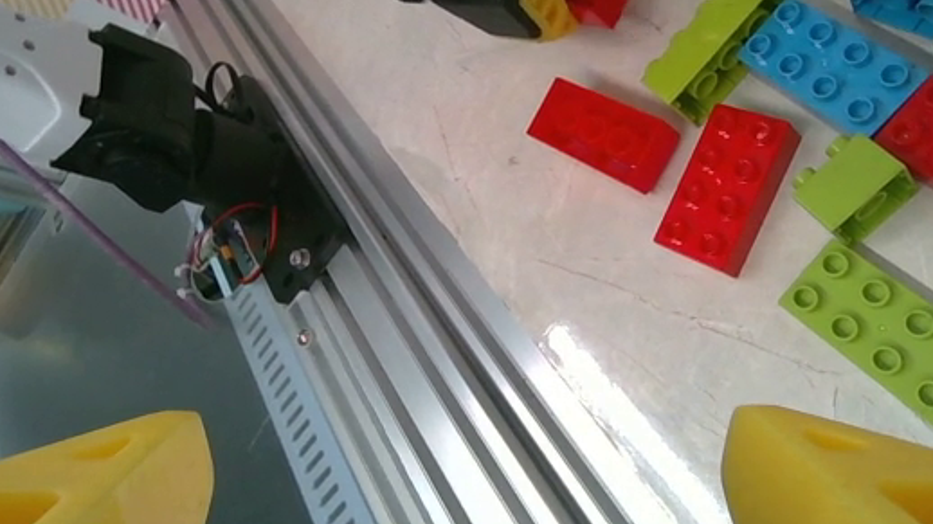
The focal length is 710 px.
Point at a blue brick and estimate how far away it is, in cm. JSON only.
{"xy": [818, 60], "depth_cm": 27.0}
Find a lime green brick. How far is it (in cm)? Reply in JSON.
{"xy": [915, 348], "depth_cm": 23.3}
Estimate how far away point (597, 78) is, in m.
0.356
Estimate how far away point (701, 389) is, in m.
0.283
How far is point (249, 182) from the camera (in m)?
0.464
